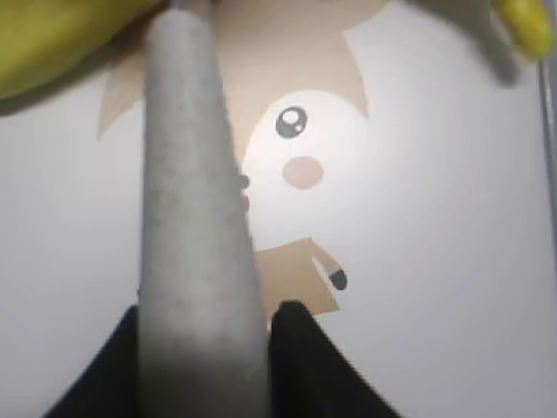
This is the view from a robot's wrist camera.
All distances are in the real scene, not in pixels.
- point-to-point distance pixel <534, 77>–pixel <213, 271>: 0.173 m
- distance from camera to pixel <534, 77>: 0.232 m
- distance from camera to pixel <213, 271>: 0.095 m
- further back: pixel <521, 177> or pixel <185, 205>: Pixel <521, 177>
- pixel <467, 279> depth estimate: 0.226 m
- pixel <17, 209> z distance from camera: 0.217 m
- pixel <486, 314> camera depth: 0.226 m
